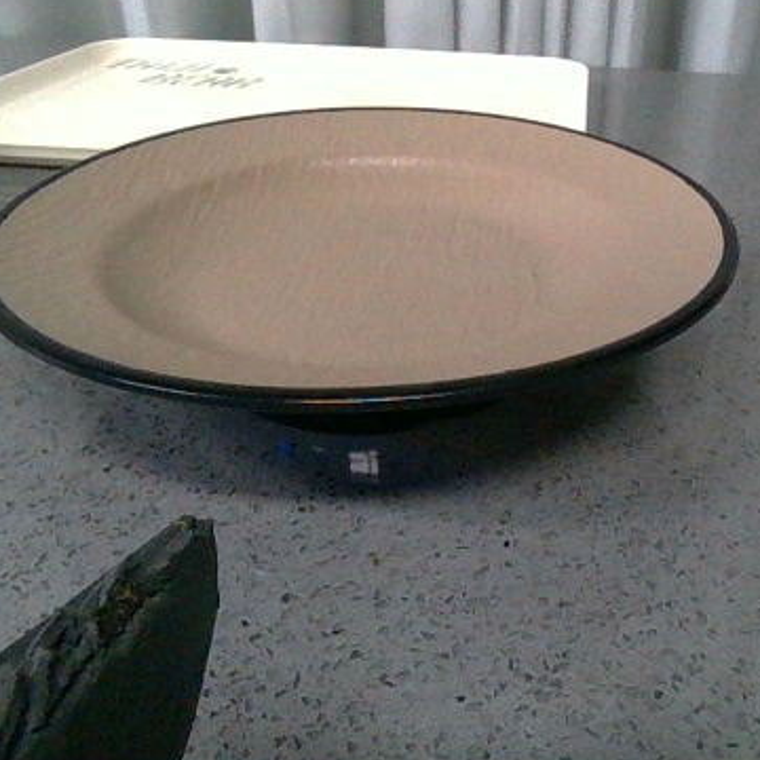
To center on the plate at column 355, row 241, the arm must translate left.
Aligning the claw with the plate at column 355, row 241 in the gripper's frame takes 5 cm left and 5 cm down.
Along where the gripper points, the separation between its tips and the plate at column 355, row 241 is 21 cm.
